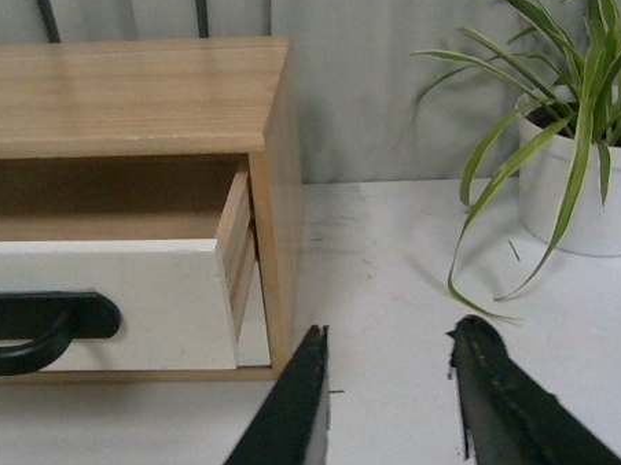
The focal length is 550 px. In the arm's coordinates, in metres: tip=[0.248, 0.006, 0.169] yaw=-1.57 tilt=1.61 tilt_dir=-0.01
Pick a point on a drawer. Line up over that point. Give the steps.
Drawer: pixel (155, 301)
Spot straight below the gripper: below the picture
Gap right in the picture ≈ -0.090 m
Gap up in the picture ≈ 0.133 m
Picture right, in the arm's axes = (cos(yaw), sin(yaw)) = (cos(-1.57), sin(-1.57)) = (0.001, -1.000)
Picture up, in the arm's axes = (-sin(yaw), cos(yaw)) = (1.000, 0.001)
Move = gap right × picture right + gap up × picture up = -0.090 × (0.001, -1.000) + 0.133 × (1.000, 0.001) = (0.133, 0.090) m
Goal = tip + move = (0.248, 0.006) + (0.133, 0.090) = (0.381, 0.096) m
Length of the move = √(0.133² + 0.090²) = 0.161 m
Lined up before the move (within 0.02 m)? 0.161 ≥ 0.02, so no
